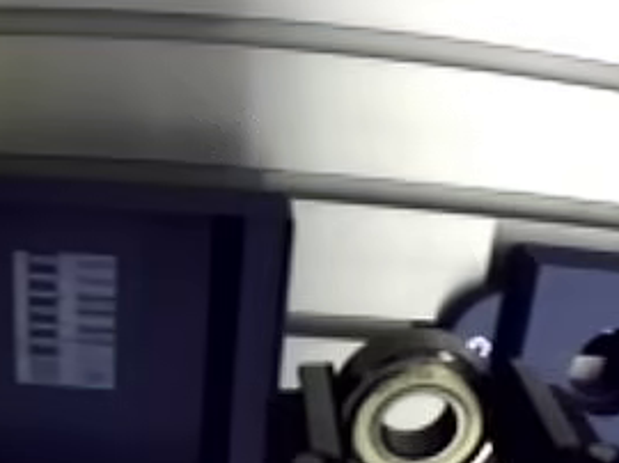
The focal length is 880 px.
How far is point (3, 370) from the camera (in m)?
0.31
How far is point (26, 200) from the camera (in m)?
0.27
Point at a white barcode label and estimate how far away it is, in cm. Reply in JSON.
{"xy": [67, 280], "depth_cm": 29.5}
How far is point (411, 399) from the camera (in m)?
0.19
